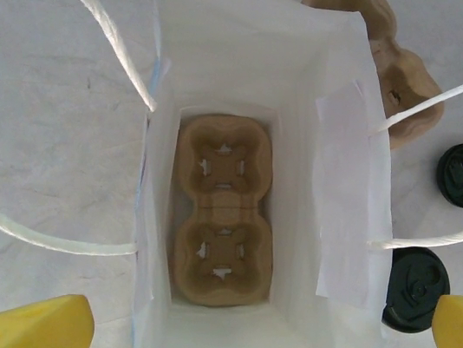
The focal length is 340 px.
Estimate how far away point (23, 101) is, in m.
0.400
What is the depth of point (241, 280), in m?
0.403
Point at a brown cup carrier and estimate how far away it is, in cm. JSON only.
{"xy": [224, 257], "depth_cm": 41.9}
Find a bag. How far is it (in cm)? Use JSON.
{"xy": [277, 62], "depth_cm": 25.4}
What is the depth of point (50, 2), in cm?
41.8
